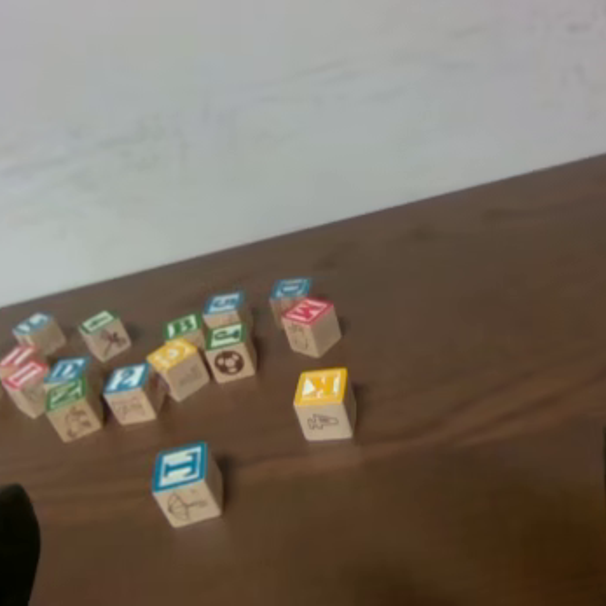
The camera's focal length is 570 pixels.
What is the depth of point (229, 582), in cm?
27.9
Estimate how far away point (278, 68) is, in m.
0.544
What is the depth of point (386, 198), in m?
0.613
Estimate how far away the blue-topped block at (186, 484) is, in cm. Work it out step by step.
True size ≈ 4.2 cm
Edges: (176, 447), (197, 521)
Size in pixels = √((197 - 176)² + (521 - 447)²) = 77 px
Distance from the camera = focal length × true size / size in pixels = 570 × 4.2 / 77 = 31.1 cm
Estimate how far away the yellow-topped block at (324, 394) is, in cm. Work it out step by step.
True size ≈ 4.3 cm
Edges: (324, 369), (324, 440)
Size in pixels = 440 - 369 = 71 px
Distance from the camera = focal length × true size / size in pixels = 570 × 4.3 / 71 = 34.5 cm
